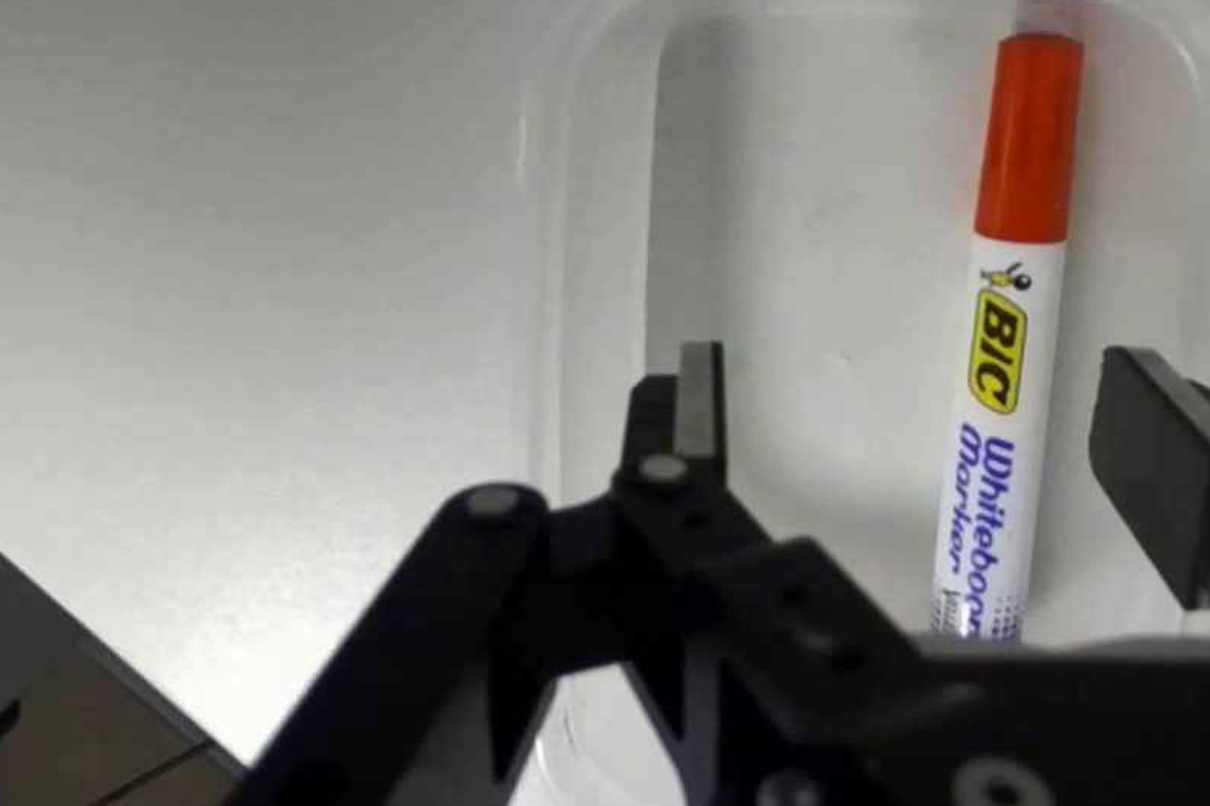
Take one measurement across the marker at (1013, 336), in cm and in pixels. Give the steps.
Physical size ≈ 1.6 cm
Edge pixels: (969, 332), (1054, 340)
Apparent size = √((1054 - 969)² + (340 - 332)²) = 85 px
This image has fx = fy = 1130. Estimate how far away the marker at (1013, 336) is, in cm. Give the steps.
Distance from the camera = focal length · physical size / apparent size = 1130 · 1.6 / 85 = 21.3 cm
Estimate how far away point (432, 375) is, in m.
0.241
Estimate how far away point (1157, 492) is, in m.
0.150
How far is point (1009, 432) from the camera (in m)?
0.215
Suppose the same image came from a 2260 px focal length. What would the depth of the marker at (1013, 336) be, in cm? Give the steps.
Distance from the camera = focal length · physical size / apparent size = 2260 · 1.6 / 85 = 42.5 cm
